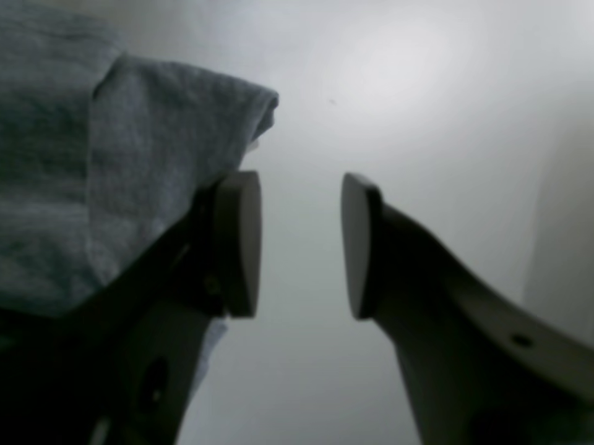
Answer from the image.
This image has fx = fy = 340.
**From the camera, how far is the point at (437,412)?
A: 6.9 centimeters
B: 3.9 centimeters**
A

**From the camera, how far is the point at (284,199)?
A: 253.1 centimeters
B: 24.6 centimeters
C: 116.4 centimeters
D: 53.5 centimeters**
B

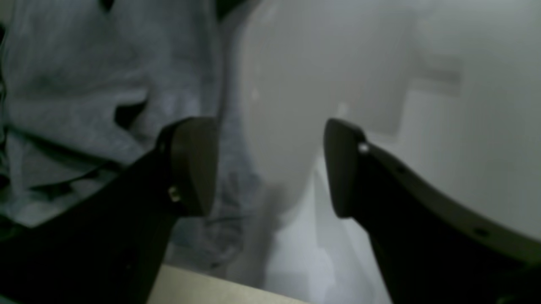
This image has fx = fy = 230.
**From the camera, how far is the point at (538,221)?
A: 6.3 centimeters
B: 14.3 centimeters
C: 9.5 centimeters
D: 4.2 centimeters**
B

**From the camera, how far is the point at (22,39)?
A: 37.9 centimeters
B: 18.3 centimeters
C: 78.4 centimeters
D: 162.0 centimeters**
B

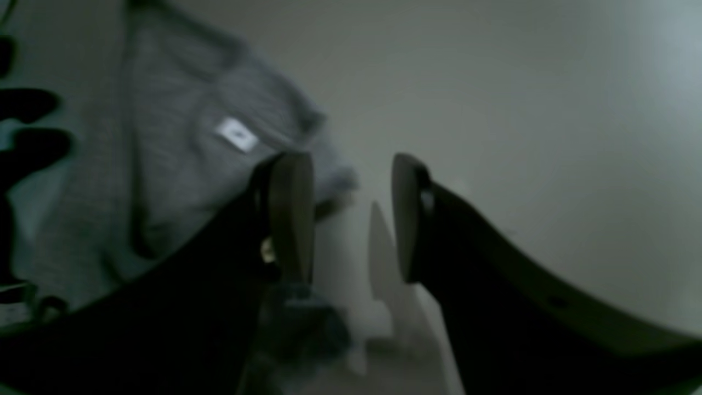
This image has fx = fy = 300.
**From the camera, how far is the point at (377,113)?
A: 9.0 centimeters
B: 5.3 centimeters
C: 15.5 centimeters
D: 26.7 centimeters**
C

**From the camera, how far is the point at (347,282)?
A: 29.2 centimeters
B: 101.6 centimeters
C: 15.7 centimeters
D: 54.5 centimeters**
C

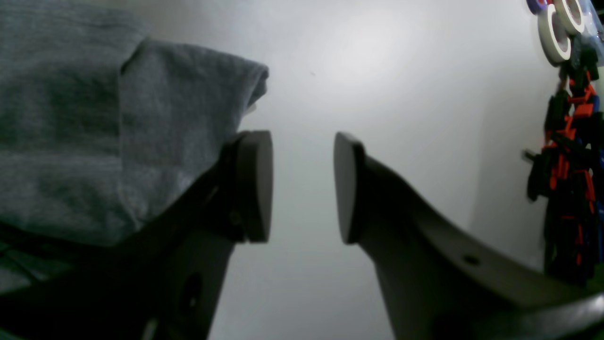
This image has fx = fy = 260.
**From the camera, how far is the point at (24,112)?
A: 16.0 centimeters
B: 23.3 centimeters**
A

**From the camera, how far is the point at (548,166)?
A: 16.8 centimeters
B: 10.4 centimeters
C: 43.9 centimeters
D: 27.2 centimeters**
C

